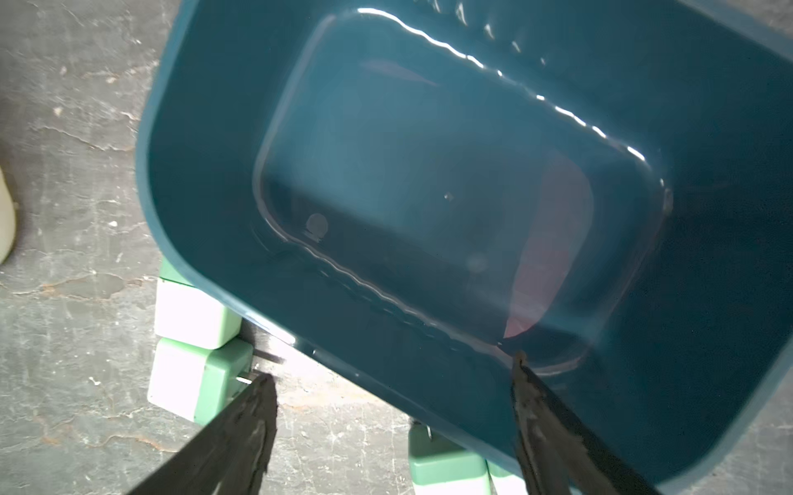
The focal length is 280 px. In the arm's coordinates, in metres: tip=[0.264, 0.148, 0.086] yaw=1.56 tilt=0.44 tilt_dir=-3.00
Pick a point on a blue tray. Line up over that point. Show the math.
Blue tray: at (444, 184)
Where the gripper would land: (399, 340)
Gap right in the picture ≈ 0.025 m
Gap up in the picture ≈ 0.081 m
Picture right, in the arm's axes = (cos(yaw), sin(yaw)) = (cos(1.56), sin(1.56)) = (0.011, 1.000)
Picture up, in the arm's axes = (-sin(yaw), cos(yaw)) = (-1.000, 0.011)
Move = gap right * picture right + gap up * picture up = 0.025 * (0.011, 1.000) + 0.081 * (-1.000, 0.011) = (-0.081, 0.026) m
Target = tip + move = (0.264, 0.148) + (-0.081, 0.026) = (0.183, 0.174) m
Length of the move = sqrt((-0.081)^2 + 0.026^2) = 0.085 m
Lined up before the move (within 0.02 m)? 0.085 >= 0.02, so no
